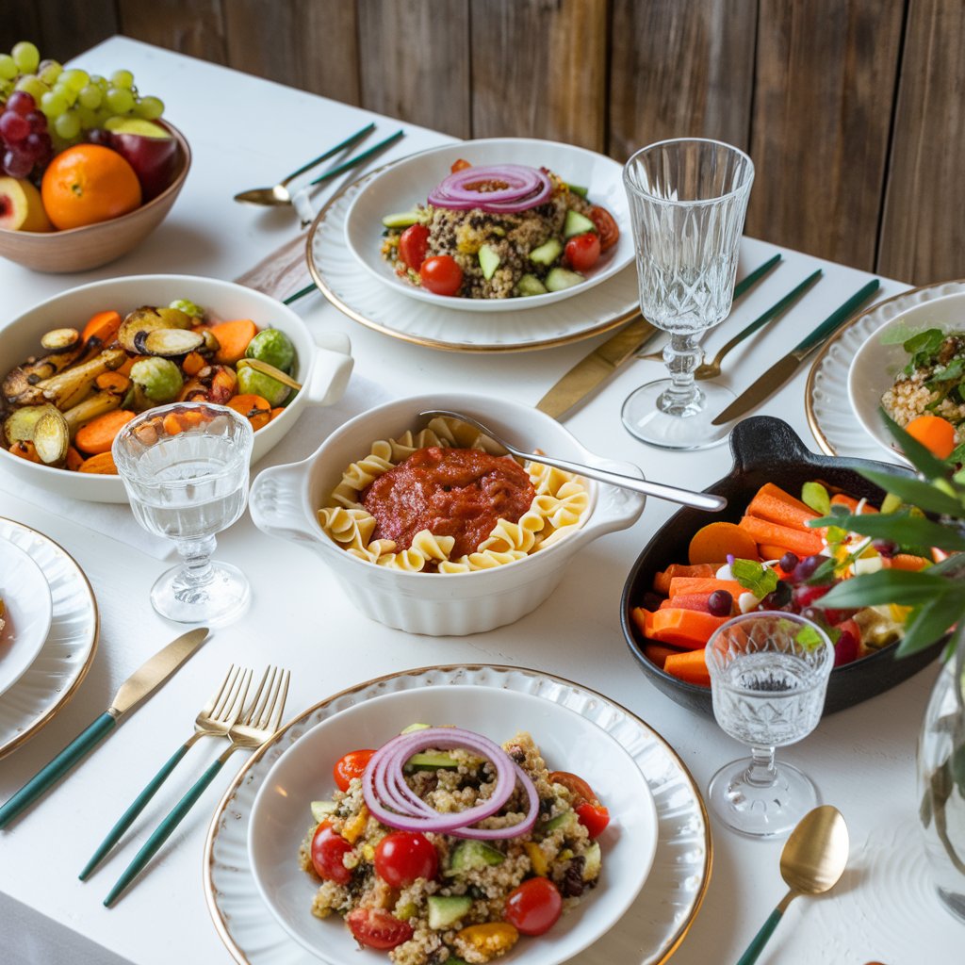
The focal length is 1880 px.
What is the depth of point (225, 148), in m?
1.72
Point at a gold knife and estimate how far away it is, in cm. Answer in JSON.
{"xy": [617, 354], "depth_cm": 142.6}
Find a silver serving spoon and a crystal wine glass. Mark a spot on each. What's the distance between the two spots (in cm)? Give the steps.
Silver serving spoon: pixel (593, 470), depth ≈ 120.7 cm
Crystal wine glass: pixel (683, 277), depth ≈ 129.7 cm
Difference across the image ≈ 15.0 cm
Depth difference = 129.7 - 120.7 = 9.0 cm
Straight-line distance = sqrt(difference across the image^2 + depth difference^2) = sqrt(15.0^2 + 9.0^2) = 17.5 cm
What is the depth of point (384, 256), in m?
1.51
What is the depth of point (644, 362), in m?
1.43
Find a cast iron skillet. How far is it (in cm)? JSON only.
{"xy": [739, 485], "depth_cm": 122.4}
